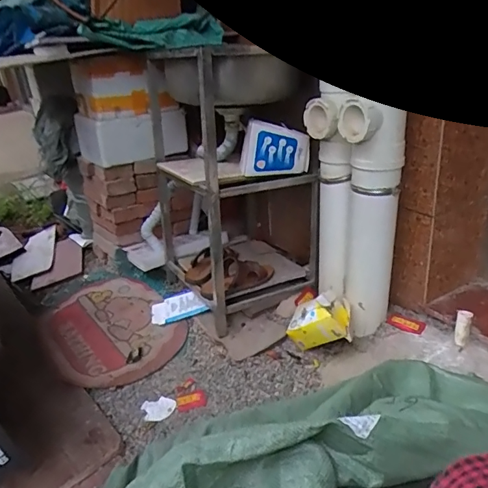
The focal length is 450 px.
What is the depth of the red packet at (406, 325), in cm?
116.3
